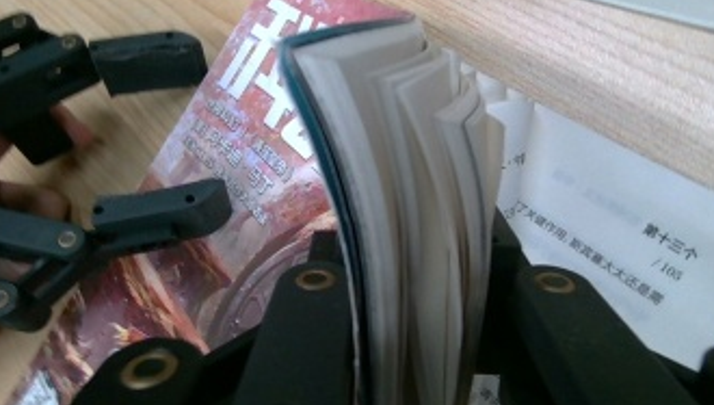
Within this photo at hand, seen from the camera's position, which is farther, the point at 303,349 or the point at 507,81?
the point at 507,81

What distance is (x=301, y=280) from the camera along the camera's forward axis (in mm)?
77

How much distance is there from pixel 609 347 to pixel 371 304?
1.27 inches

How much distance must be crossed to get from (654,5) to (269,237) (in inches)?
5.40

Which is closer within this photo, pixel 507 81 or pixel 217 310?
pixel 507 81

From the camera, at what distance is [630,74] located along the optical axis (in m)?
0.12

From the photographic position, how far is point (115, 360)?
2.42 inches

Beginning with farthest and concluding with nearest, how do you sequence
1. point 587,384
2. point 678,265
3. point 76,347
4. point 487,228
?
point 76,347 > point 678,265 > point 487,228 > point 587,384

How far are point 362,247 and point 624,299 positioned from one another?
0.284 feet

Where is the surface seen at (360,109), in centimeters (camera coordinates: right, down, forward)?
(0.1, -1.3, 6.7)

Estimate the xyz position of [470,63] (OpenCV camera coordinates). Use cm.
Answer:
(3.6, -4.4, 14.6)

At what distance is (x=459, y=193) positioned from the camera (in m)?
0.08

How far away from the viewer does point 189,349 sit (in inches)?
2.51

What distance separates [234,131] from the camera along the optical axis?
18.6cm

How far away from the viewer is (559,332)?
2.47 inches

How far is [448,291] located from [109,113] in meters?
0.21

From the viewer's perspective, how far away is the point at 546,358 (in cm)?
6.2

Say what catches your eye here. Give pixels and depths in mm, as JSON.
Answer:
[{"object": "cover", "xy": [236, 215], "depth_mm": 176}, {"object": "white inner page", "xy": [626, 226], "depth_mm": 121}]
